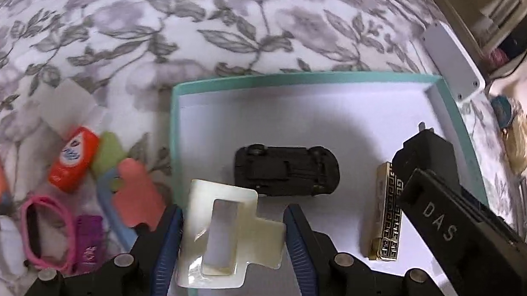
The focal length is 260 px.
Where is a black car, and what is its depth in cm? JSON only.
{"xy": [273, 171], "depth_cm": 16.6}
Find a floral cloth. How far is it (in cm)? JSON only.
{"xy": [130, 28], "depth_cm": 24.1}
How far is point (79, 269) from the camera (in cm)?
14.6
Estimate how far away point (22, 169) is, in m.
0.176
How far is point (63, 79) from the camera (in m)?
0.213
